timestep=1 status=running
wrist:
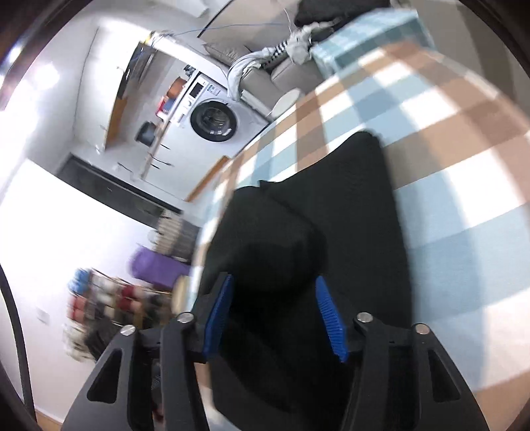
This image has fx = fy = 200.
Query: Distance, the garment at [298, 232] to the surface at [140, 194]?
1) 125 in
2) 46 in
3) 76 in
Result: 1
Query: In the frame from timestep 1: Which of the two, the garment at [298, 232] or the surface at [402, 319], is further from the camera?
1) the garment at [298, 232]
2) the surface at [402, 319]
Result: 1
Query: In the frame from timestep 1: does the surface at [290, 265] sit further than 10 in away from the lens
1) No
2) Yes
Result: 1
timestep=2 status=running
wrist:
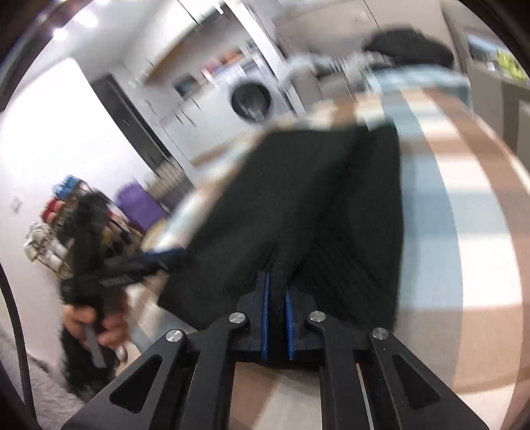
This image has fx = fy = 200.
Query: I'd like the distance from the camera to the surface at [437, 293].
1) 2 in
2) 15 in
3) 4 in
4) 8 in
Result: 3
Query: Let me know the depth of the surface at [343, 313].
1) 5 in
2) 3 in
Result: 1
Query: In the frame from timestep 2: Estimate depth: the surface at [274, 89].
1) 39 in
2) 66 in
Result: 2
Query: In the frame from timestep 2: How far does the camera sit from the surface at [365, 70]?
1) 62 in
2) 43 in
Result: 2
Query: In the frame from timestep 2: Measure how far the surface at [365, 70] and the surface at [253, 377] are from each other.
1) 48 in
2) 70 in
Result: 2
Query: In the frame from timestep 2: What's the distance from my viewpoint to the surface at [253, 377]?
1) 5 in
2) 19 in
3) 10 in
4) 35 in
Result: 1
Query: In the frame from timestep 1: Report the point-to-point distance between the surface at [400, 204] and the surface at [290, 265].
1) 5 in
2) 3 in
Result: 1
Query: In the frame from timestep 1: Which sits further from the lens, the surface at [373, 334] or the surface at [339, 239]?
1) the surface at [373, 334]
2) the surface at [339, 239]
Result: 2
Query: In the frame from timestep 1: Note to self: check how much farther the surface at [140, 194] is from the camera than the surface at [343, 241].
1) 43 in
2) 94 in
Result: 2
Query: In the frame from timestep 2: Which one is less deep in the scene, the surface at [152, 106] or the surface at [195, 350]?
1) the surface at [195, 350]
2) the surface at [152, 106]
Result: 1
